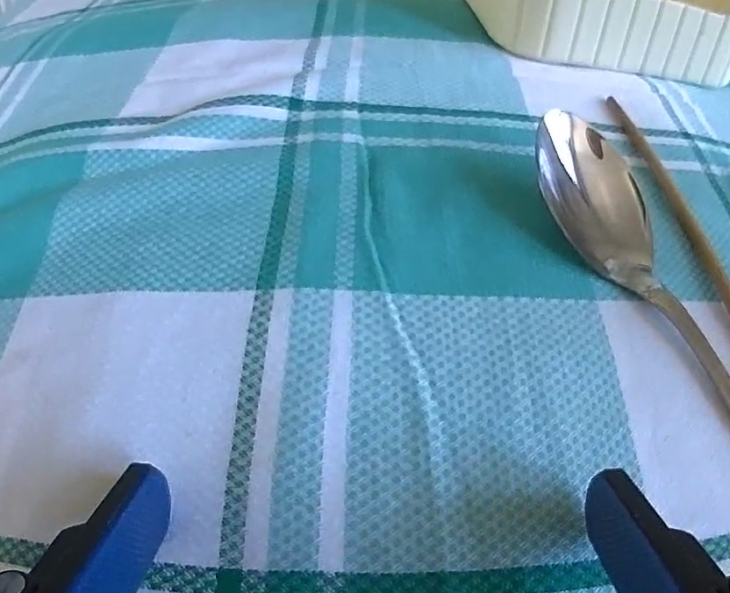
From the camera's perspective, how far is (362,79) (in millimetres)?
225

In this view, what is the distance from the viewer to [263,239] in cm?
16.3

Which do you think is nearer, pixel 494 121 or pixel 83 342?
pixel 83 342

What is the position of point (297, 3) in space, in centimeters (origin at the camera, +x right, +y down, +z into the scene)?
(-4.0, -17.5, 28.8)

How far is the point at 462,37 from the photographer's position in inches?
10.31

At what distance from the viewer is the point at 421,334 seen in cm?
14.2

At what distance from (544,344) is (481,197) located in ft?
0.197

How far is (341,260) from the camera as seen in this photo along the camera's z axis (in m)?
0.157

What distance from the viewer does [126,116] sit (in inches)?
8.19

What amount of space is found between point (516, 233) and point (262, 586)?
0.412ft

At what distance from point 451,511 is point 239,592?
0.049m

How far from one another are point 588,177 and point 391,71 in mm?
115

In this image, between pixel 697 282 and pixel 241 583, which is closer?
pixel 241 583

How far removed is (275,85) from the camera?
22.0 centimetres

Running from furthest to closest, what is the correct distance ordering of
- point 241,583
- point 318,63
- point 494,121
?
1. point 318,63
2. point 494,121
3. point 241,583

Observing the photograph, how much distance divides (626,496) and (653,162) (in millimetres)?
154

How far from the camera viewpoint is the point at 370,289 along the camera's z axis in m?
0.151

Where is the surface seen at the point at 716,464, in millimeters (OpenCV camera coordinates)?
(93, 43, 116)

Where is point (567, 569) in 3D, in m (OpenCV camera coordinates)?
(0.044, 0.060, 0.102)

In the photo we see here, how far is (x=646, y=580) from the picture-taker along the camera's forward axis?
0.075 meters

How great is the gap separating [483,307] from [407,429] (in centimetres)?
4.3

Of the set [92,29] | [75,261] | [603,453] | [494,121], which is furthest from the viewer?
[92,29]

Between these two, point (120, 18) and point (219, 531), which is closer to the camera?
point (219, 531)
